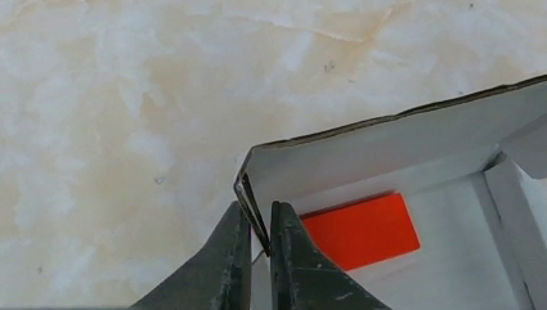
(1) The spot at pixel (240, 250) — depth? Report lengths in centimetres. Round it.
Solution: 11 cm
(2) Compute the depth of the spot at pixel (125, 169) in camera coordinates. Report lengths in centimetres. Round it.
Solution: 26 cm
(3) How far away from the viewer does the spot at pixel (79, 288) sit? Report lengths in centimetres. Round it.
Solution: 24 cm
(4) what is distance of the spot at pixel (227, 288) to the camera
Report lengths in centimetres. Round it.
Solution: 9 cm
(5) Can you see whether the spot at pixel (390, 160) or the spot at pixel (272, 136) is farther from the camera?
Solution: The spot at pixel (272, 136)
(6) Guess how far the spot at pixel (539, 31) is from the lens. Report lengths in centimetres. Round it.
Solution: 29 cm
(7) how far apart the spot at pixel (79, 288) and the spot at pixel (125, 169)
Report lengths in centimetres. Round it.
Solution: 6 cm
(8) Measure the spot at pixel (539, 31) to the spot at pixel (240, 250), straight line. Report lengths in centimetres. Round it.
Solution: 25 cm
